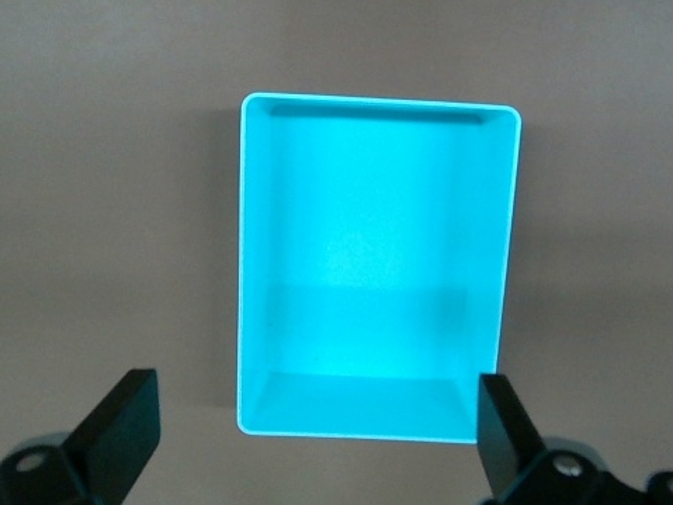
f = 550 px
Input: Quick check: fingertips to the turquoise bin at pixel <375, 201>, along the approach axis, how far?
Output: Around 377 mm
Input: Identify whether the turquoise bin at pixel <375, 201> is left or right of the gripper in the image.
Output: Right
